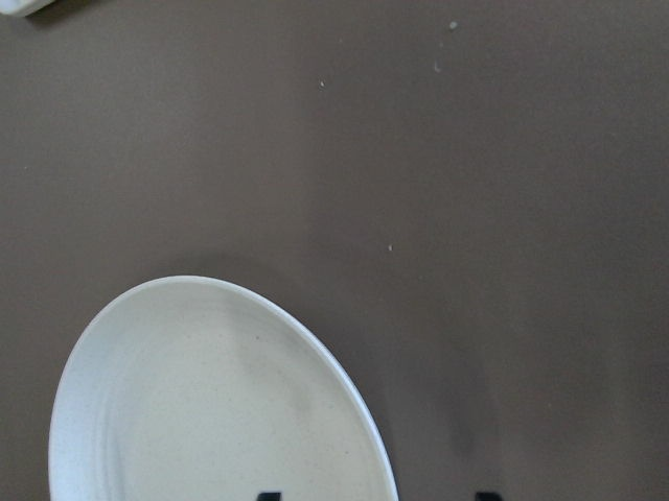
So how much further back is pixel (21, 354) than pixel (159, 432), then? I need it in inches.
2.6
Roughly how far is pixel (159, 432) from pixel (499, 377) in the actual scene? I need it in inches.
6.9
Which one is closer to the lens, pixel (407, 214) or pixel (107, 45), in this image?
pixel (407, 214)
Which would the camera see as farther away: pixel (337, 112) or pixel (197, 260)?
pixel (197, 260)
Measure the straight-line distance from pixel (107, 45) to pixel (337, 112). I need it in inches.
6.5
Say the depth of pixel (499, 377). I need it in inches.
7.1
